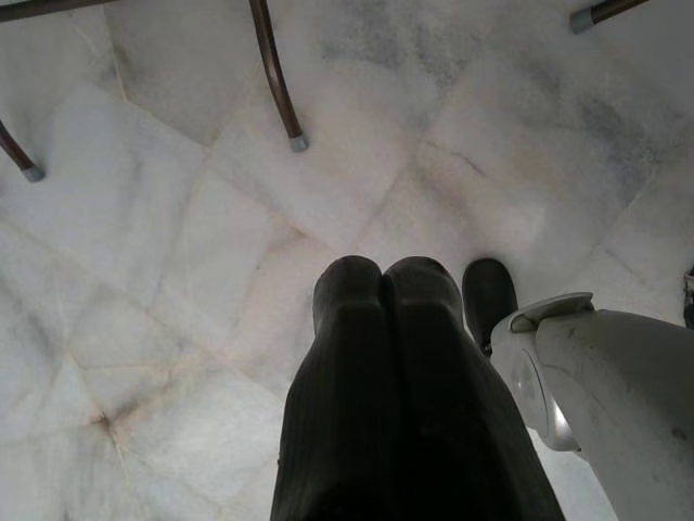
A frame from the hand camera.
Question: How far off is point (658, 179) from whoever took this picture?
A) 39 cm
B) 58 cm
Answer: B

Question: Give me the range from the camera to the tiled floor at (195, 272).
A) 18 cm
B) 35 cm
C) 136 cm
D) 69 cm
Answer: D

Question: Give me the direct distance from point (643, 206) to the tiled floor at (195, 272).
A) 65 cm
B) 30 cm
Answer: A

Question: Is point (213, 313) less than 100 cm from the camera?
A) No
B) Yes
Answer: B

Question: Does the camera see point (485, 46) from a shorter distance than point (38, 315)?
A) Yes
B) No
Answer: A

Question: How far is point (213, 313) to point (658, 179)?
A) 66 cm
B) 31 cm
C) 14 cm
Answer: A

